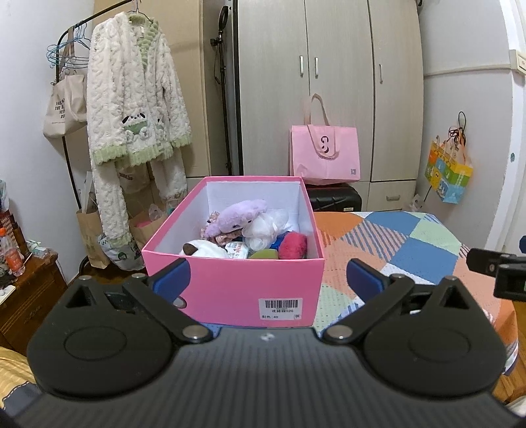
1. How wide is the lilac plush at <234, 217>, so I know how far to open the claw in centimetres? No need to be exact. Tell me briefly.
Looks like 4 cm.
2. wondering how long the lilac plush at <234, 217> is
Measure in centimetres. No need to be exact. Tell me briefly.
Somewhere around 11 cm.
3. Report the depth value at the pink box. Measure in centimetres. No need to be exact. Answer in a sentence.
Its depth is about 26 cm.
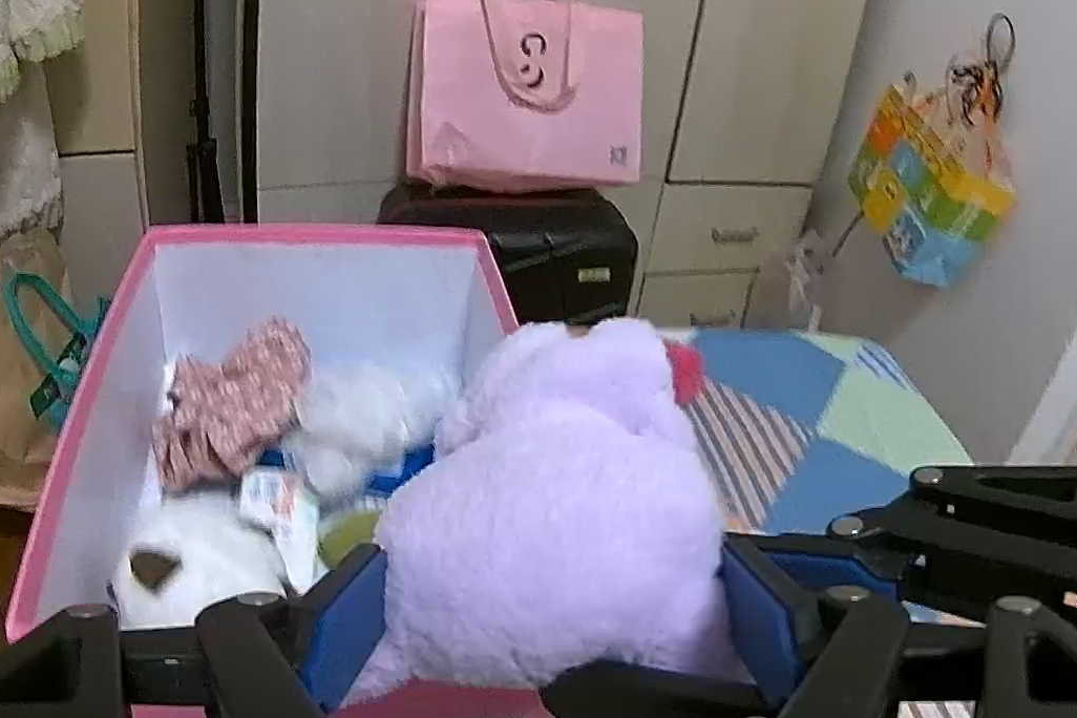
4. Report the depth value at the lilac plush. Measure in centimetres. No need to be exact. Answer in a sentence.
Its depth is about 14 cm.
